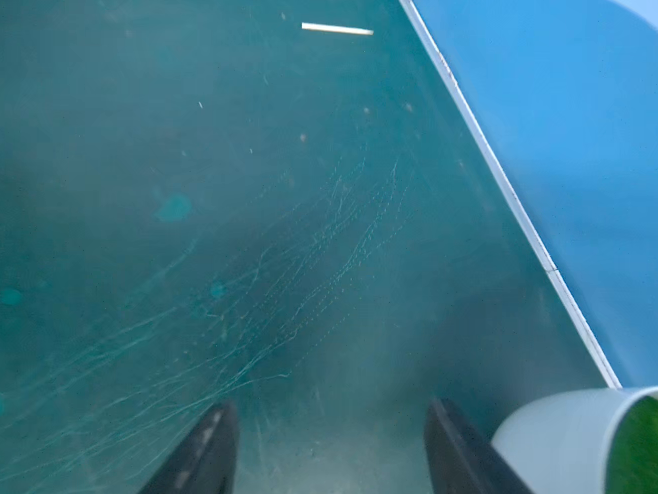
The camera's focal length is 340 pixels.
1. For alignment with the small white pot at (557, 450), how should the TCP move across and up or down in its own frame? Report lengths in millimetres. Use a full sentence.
The in-plane displacement from the gripper axis to the small white pot at (557, 450) amounts to 99mm right and 54mm down.
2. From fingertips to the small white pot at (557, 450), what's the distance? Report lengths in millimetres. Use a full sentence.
The small white pot lies roughly 117mm from the fingertips.
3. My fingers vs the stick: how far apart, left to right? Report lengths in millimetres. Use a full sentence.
Compared with the fingertips, the stick sits off to the side by 7mm right.
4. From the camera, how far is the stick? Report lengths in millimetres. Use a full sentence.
The stick has a depth from the camera of 292mm.
